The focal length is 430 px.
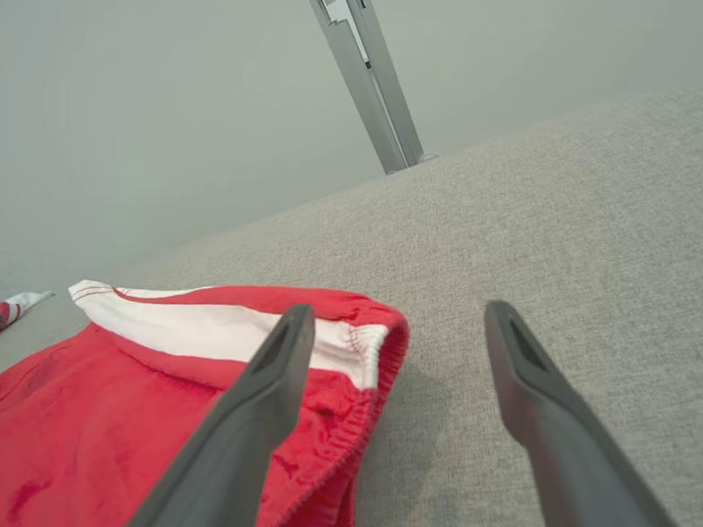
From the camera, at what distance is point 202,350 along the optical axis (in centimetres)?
24.4

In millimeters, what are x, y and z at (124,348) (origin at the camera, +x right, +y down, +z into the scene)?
(-153, 58, 298)

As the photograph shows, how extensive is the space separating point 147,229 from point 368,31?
0.539m

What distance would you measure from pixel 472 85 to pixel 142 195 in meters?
0.594

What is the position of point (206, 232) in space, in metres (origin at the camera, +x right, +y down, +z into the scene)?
(-0.271, -0.057, 0.834)

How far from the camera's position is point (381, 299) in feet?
0.771

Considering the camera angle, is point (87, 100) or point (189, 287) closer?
point (189, 287)

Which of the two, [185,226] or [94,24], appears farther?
[185,226]

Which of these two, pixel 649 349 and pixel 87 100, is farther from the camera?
pixel 87 100

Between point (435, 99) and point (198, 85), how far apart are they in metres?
0.359

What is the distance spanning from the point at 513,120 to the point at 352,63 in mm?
260

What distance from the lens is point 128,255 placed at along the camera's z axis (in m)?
0.885

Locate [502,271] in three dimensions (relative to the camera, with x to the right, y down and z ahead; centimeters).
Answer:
(7.7, 0.4, 21.3)

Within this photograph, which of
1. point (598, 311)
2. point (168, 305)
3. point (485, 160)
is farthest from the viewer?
point (485, 160)

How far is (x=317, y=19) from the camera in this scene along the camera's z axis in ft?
1.990

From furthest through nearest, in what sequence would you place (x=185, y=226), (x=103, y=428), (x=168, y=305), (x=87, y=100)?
(x=185, y=226)
(x=87, y=100)
(x=168, y=305)
(x=103, y=428)

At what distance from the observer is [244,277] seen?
327 mm

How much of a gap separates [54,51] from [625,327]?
32.20 inches

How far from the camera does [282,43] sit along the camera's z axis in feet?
2.061

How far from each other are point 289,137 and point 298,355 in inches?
26.03

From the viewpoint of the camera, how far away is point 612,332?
161mm

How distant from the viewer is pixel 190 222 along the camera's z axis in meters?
0.828

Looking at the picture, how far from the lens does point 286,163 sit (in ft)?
2.417
